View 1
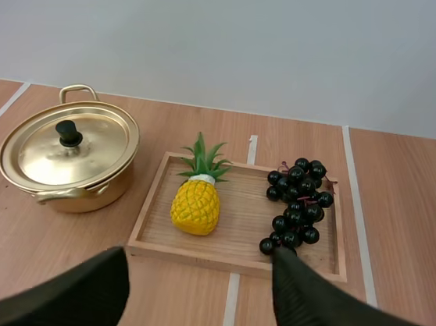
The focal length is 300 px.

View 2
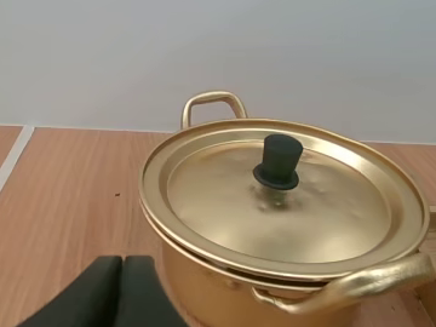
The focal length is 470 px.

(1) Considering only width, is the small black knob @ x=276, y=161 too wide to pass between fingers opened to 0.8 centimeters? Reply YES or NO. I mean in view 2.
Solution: YES.
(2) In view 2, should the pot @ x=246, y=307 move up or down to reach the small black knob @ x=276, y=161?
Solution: up
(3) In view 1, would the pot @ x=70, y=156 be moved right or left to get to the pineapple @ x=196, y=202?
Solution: right
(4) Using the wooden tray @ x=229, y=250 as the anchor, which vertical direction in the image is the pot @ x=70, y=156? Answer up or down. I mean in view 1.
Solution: up
